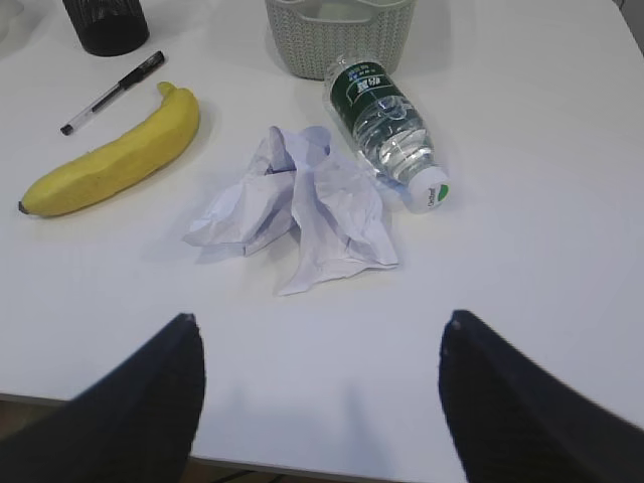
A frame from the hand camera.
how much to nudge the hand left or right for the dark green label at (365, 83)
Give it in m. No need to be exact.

right 0.05 metres

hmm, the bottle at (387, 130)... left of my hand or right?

right

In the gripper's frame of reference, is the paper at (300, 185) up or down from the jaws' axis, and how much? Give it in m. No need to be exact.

down 0.05 metres

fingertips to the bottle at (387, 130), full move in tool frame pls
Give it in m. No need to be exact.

right 0.06 metres, down 0.03 metres, forward 0.31 metres

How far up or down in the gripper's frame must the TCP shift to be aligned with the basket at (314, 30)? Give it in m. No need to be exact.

up 0.04 metres

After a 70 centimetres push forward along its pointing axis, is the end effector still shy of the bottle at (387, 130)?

no

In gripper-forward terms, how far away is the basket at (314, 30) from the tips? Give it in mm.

410 millimetres

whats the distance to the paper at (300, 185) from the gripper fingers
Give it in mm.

245 millimetres

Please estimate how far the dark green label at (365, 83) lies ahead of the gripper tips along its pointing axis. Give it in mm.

350 millimetres

